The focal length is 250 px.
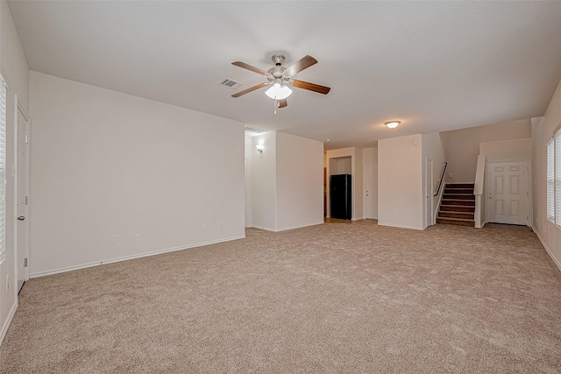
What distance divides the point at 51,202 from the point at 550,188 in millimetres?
7561

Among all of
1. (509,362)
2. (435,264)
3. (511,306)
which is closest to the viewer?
(509,362)

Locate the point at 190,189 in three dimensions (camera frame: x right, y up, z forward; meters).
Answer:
(-1.71, -0.05, 4.79)

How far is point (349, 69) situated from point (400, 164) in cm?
488

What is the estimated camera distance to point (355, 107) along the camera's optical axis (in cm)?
459

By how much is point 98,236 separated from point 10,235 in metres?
1.53

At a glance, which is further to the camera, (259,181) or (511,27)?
(259,181)

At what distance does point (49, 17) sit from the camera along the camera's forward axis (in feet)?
7.30

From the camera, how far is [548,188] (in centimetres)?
432

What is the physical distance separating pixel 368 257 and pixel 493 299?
1.71 m

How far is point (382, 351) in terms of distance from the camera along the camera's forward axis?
69.8 inches

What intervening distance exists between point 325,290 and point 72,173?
12.2 feet

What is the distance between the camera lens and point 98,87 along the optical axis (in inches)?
147

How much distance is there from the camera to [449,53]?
275 cm

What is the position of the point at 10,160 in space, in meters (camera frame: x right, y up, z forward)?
(-2.45, 0.24, 2.29)

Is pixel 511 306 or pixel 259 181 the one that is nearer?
pixel 511 306

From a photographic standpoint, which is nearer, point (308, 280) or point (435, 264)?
point (308, 280)

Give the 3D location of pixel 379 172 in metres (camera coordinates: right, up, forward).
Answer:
(3.00, 0.43, 7.66)

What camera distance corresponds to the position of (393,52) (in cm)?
272

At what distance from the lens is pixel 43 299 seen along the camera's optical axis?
103 inches

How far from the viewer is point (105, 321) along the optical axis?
7.20 ft

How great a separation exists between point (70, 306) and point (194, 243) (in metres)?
2.39

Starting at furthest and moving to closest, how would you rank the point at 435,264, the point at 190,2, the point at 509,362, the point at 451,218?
the point at 451,218 → the point at 435,264 → the point at 190,2 → the point at 509,362
